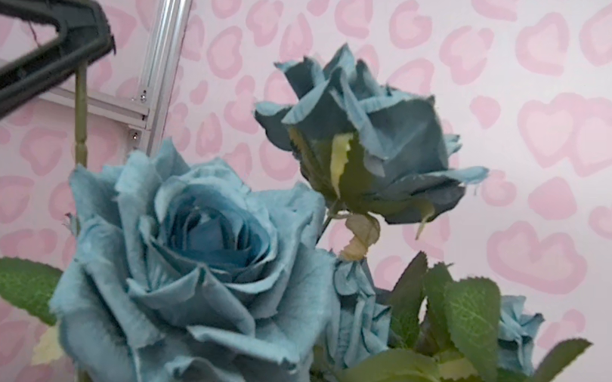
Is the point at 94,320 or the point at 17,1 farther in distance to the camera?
the point at 17,1

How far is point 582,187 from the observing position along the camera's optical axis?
514 millimetres

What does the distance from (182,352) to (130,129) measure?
72.9 cm

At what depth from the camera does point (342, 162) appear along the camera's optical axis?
0.17 metres

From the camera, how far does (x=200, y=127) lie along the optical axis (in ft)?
2.62

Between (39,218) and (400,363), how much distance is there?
699 millimetres

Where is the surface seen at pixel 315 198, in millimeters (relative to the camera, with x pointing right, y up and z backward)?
(4, -4, -180)

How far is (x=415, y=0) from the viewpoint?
64.3cm

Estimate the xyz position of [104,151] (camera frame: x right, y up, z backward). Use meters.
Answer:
(-0.301, 0.051, -0.797)

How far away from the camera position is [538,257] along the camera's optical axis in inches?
20.65

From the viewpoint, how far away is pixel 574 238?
0.51 meters

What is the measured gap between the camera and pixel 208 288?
135 mm

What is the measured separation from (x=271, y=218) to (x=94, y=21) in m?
0.10

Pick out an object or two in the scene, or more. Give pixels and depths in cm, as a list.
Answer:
- dusty-blue roses (197, 277): 13.4 cm

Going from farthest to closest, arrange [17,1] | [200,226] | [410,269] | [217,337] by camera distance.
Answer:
1. [410,269]
2. [17,1]
3. [200,226]
4. [217,337]

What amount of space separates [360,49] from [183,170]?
1.757 feet

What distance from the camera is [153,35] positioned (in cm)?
82.1

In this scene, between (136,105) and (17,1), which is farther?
(136,105)
